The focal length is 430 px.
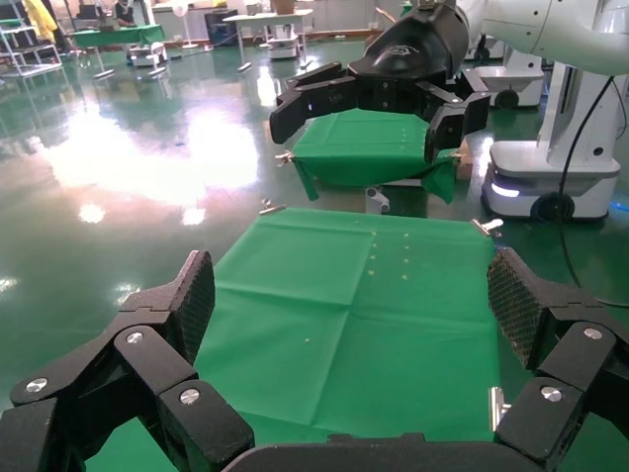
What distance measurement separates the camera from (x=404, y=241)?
104.3cm

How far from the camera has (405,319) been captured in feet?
2.693

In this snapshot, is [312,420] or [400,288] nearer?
[312,420]

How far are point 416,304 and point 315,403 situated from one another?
0.996 ft

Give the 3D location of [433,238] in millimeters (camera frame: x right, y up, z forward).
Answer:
(294, -7, 1052)

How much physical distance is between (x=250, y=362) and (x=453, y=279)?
0.465 meters

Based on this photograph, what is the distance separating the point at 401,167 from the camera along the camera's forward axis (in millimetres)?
1662

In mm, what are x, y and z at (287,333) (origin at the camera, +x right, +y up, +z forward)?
(-50, -181, 794)

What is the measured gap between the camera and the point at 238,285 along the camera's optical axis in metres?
0.920

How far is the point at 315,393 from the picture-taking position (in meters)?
0.678

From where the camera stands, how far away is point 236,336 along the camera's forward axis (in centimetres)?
78.8

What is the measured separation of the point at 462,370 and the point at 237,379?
0.374 m

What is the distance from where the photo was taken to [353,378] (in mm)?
701

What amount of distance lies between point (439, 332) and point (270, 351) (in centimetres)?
31.1

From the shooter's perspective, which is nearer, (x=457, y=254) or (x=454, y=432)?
(x=454, y=432)

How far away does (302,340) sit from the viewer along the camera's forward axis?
0.777m

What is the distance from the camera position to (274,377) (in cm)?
70.7

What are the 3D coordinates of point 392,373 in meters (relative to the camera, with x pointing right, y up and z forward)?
(0.130, -0.229, 0.711)

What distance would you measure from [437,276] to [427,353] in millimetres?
228

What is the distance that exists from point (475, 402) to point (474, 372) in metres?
0.060
